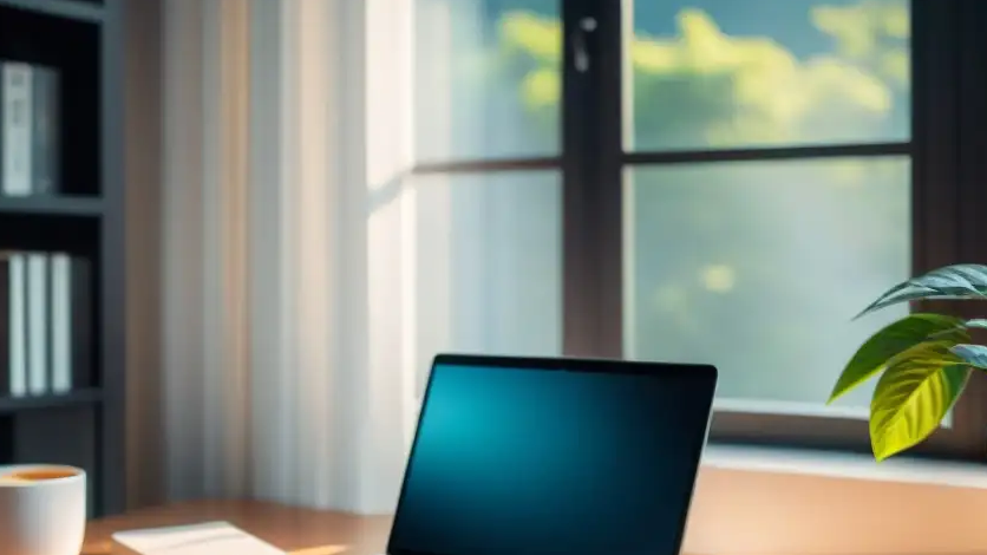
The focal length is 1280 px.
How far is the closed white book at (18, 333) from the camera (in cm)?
184.9
